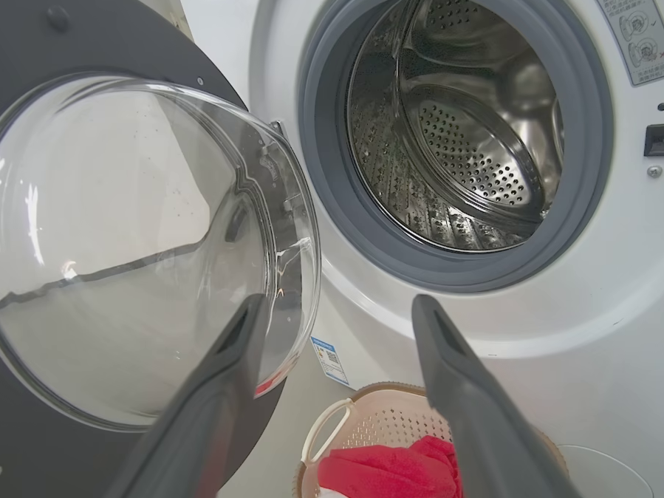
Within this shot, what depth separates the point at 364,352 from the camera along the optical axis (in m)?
0.555

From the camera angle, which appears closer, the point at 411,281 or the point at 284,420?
the point at 411,281

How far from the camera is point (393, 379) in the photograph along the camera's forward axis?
1.755 feet

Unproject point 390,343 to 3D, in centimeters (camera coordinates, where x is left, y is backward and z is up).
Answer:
(-8.1, -49.8, -13.1)

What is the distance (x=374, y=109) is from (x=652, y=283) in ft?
1.382

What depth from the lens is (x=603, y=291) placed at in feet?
0.953

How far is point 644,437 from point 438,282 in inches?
8.85

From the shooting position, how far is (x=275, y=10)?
0.362 meters

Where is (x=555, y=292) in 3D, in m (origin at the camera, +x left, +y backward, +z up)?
(-0.201, -0.322, -0.039)

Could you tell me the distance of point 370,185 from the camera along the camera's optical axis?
501 mm

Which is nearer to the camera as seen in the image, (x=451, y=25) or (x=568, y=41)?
(x=568, y=41)

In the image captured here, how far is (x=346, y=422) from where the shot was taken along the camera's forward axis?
47.5 cm

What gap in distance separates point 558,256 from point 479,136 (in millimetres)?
335

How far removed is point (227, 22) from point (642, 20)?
374 mm

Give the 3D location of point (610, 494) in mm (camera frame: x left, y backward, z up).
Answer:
(-287, -360, -254)

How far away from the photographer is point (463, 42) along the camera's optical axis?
0.515m

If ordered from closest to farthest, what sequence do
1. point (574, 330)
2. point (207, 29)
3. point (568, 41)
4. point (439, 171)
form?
1. point (568, 41)
2. point (574, 330)
3. point (207, 29)
4. point (439, 171)

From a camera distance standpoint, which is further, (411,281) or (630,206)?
(411,281)

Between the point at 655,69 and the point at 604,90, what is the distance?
28 millimetres

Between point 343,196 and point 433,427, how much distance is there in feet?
1.068

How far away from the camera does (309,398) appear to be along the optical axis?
669 mm

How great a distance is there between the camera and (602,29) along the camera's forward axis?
0.213 m

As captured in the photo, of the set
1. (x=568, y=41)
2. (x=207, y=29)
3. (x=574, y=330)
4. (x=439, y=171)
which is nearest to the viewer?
(x=568, y=41)
